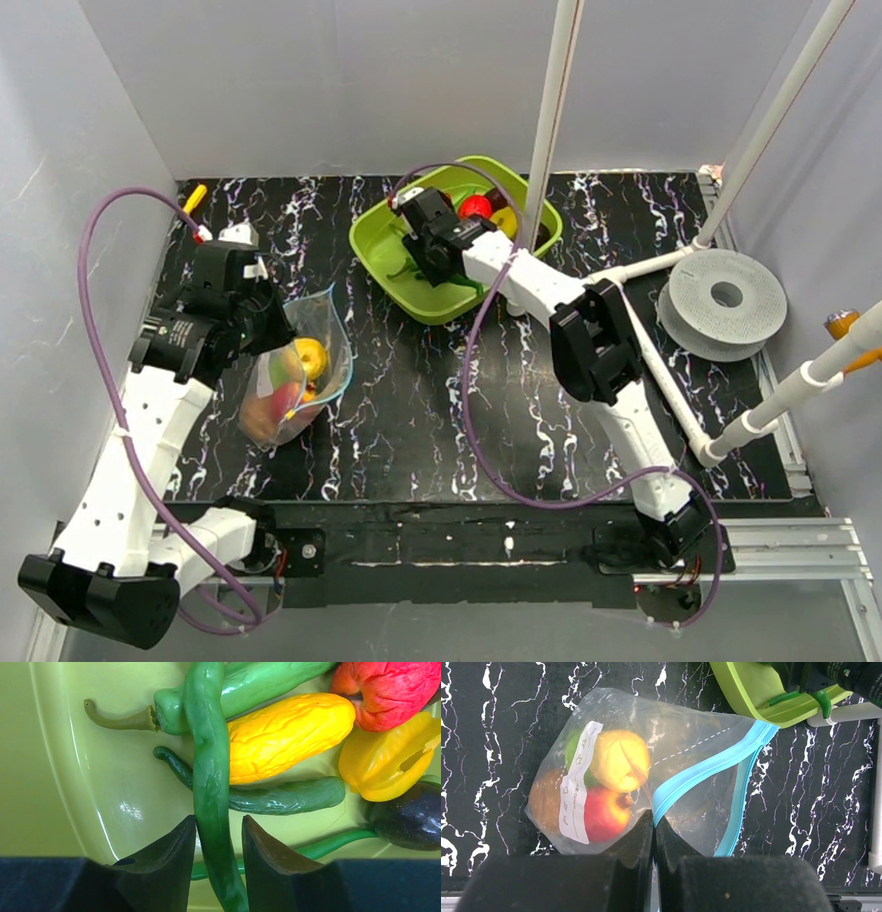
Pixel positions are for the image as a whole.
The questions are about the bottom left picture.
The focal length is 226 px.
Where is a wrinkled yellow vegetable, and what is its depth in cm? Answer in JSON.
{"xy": [286, 735], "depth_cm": 14.8}
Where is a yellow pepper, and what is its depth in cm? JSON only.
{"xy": [390, 761], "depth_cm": 17.2}
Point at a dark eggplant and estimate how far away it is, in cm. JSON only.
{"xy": [411, 818], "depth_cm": 19.2}
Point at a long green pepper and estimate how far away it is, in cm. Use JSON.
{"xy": [210, 766], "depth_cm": 12.5}
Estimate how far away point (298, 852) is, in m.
0.217
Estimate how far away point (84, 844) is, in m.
0.160
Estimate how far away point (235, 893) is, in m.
0.135
